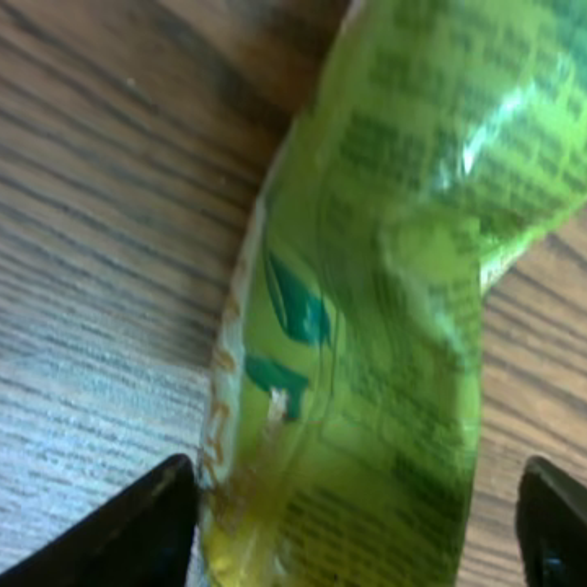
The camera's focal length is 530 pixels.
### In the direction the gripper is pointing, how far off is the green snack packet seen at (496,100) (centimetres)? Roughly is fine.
~1cm

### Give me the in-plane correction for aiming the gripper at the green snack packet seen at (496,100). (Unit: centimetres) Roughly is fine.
2cm to the right and 6cm up

